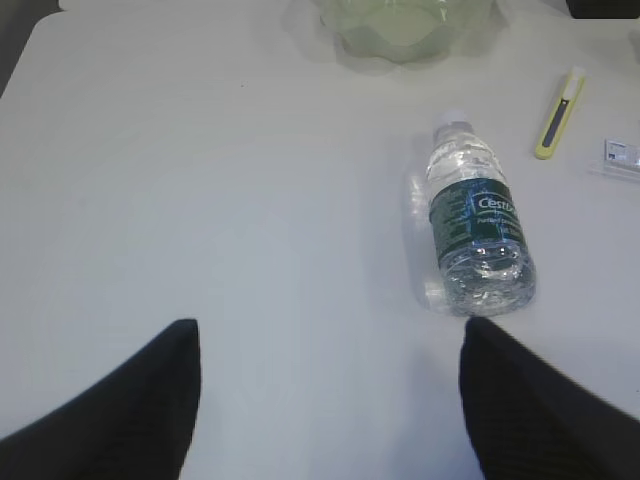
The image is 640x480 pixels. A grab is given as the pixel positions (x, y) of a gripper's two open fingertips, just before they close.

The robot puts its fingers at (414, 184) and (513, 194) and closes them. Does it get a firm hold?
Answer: Yes

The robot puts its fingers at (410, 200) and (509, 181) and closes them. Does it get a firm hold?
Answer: Yes

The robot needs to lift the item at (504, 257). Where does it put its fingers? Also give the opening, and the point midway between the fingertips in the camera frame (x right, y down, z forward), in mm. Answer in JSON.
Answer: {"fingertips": [[412, 204], [512, 194]], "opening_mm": 78, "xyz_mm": [111, -19, 385]}

